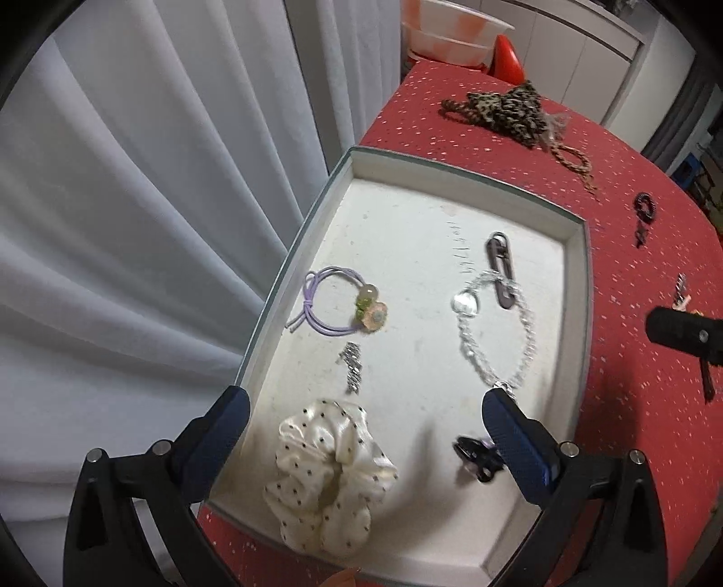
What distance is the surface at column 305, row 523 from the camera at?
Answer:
Close to 115 mm.
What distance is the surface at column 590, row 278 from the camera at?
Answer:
Close to 155 mm.
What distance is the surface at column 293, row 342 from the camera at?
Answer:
Close to 189 mm.
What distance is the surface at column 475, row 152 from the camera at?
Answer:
Close to 239 mm.
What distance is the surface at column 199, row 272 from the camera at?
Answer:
Close to 306 mm.
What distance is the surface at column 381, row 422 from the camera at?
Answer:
Close to 168 mm.
